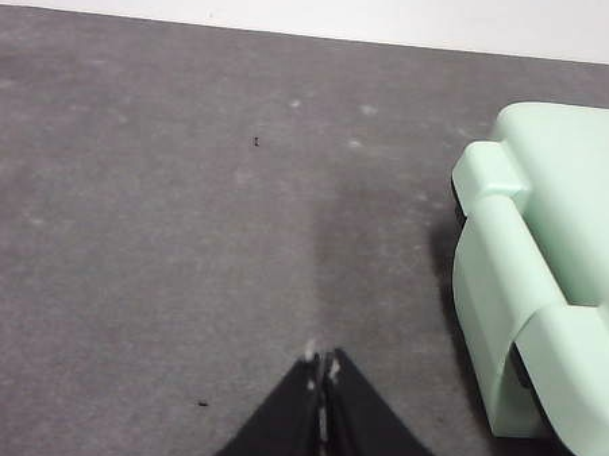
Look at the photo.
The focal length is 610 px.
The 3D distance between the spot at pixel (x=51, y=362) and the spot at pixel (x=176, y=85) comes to 31.8 centimeters.
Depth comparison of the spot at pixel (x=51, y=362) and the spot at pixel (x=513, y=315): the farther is the spot at pixel (x=51, y=362).
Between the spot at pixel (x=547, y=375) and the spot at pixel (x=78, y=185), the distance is 29.6 centimeters.
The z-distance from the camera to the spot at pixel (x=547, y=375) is 19.1 centimeters.
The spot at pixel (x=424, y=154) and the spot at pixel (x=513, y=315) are 26.1 centimeters apart.
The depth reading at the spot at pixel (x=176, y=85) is 52.8 centimeters.
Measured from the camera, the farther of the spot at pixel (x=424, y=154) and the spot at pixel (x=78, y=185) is the spot at pixel (x=424, y=154).
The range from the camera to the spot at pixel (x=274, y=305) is 30.8 centimeters.
